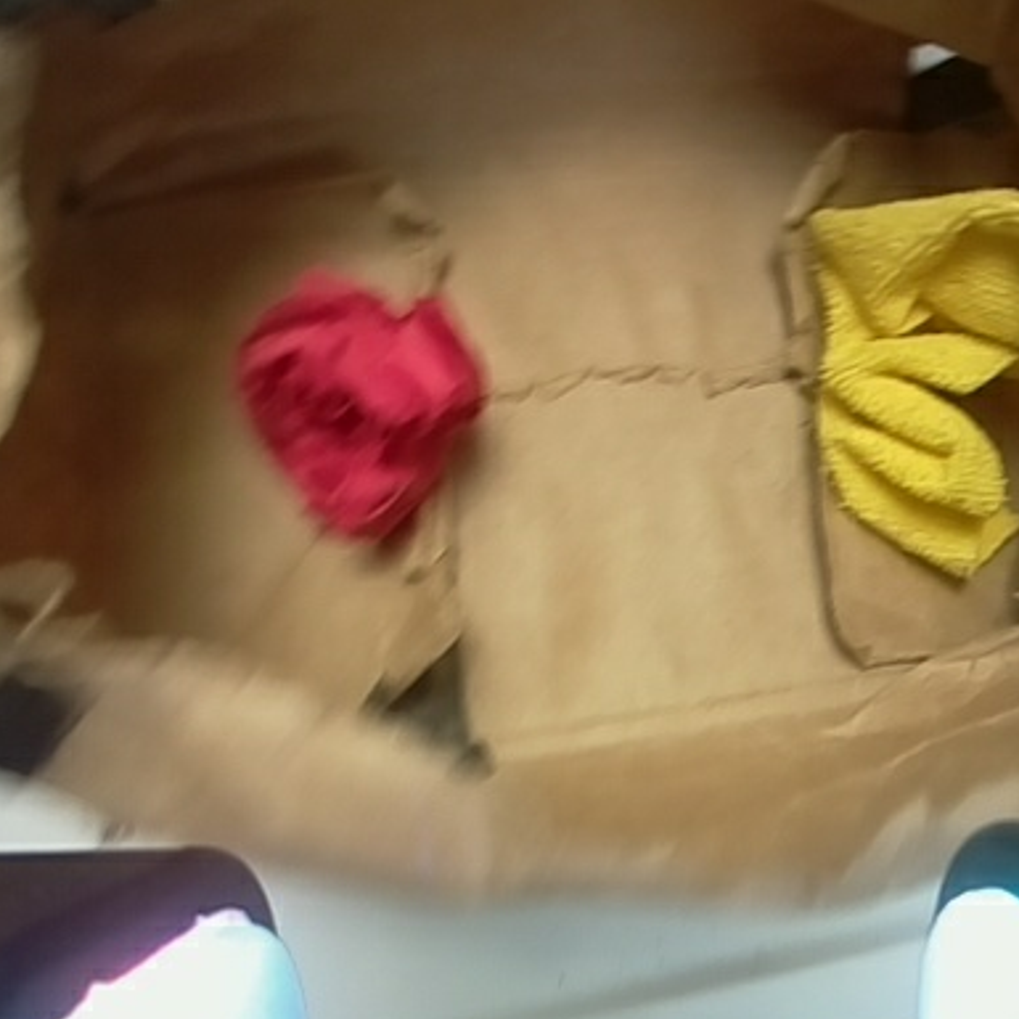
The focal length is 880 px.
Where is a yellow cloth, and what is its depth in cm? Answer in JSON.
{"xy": [948, 289], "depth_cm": 20.6}
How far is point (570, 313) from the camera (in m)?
0.241
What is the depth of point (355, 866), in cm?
10.5
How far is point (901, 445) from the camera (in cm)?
21.6
